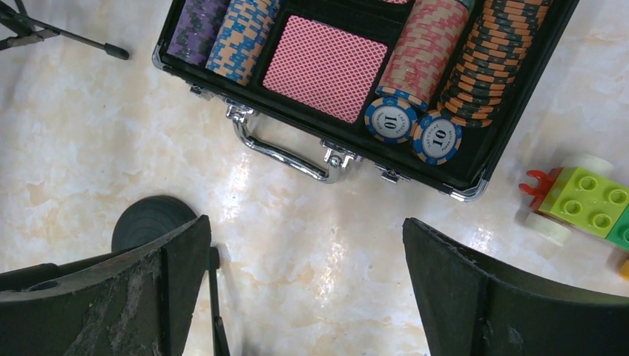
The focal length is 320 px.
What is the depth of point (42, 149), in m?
0.383
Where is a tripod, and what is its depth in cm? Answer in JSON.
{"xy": [16, 20], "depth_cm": 32.2}
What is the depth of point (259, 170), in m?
0.301
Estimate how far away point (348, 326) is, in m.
0.276
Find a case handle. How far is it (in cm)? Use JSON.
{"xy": [239, 113], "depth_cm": 27.0}
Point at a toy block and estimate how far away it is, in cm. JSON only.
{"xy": [586, 200], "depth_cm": 18.8}
